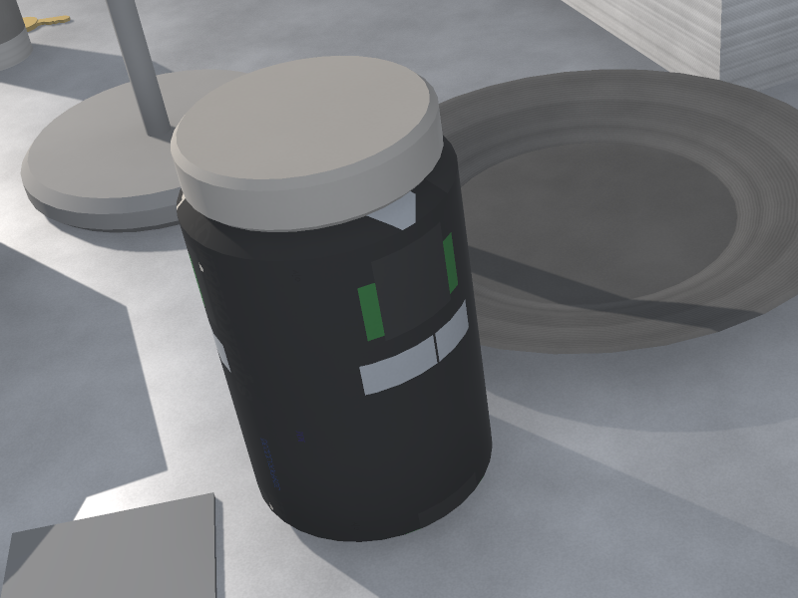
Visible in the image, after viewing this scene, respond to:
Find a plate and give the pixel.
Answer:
[623,207]

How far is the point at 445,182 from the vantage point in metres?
0.29

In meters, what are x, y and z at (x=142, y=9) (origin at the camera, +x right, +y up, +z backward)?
(-0.162, 0.183, -0.726)

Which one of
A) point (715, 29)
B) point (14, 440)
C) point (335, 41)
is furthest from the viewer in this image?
point (335, 41)

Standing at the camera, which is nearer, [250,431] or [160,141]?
[250,431]

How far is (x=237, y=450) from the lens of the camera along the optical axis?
0.39 m

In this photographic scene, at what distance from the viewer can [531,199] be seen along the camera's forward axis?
0.48 m

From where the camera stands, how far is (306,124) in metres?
0.29

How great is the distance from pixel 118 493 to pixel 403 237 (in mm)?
153

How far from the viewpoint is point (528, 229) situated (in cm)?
46.0

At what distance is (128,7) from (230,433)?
0.672ft

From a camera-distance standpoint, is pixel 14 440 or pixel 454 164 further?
pixel 14 440

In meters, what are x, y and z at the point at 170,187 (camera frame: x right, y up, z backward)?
(-0.099, 0.048, -0.499)

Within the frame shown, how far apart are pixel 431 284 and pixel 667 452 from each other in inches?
4.30

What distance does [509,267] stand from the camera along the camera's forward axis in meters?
0.44

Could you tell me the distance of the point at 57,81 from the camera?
2.145ft

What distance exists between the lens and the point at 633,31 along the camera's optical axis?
580mm

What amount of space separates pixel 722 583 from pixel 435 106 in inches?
5.96
